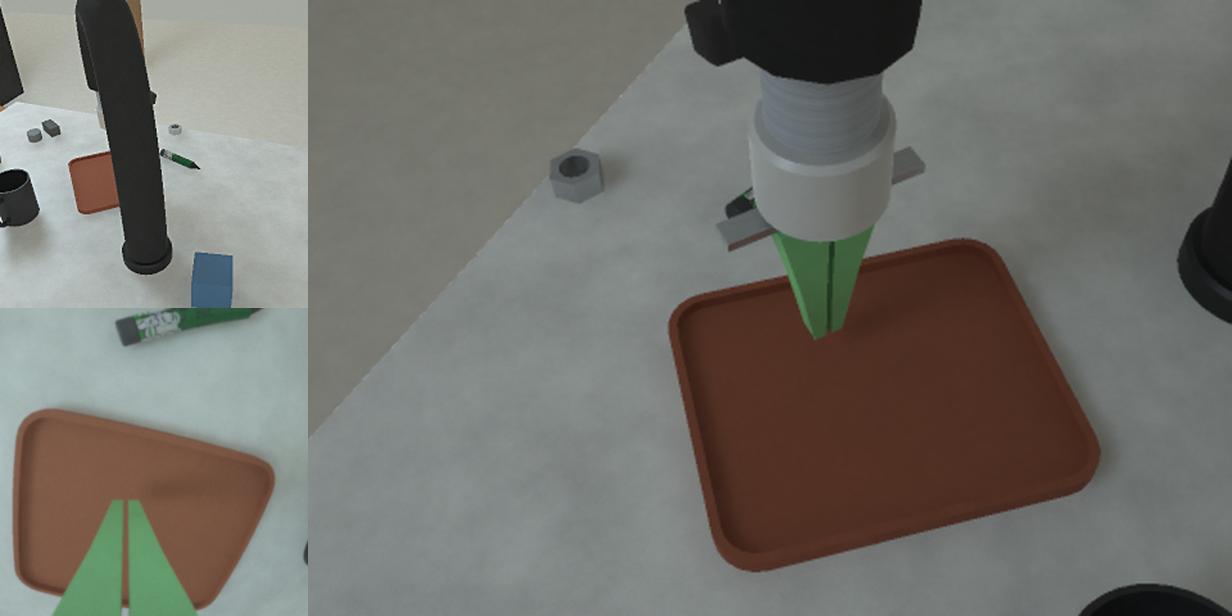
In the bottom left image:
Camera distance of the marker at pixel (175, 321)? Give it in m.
approximately 0.124 m
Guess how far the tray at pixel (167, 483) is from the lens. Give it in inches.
approximately 6.7 in
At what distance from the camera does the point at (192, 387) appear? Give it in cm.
approximately 15.5 cm
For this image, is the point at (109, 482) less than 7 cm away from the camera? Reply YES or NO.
NO
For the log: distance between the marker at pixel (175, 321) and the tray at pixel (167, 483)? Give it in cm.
approximately 11.0 cm
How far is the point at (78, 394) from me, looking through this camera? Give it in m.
approximately 0.146 m
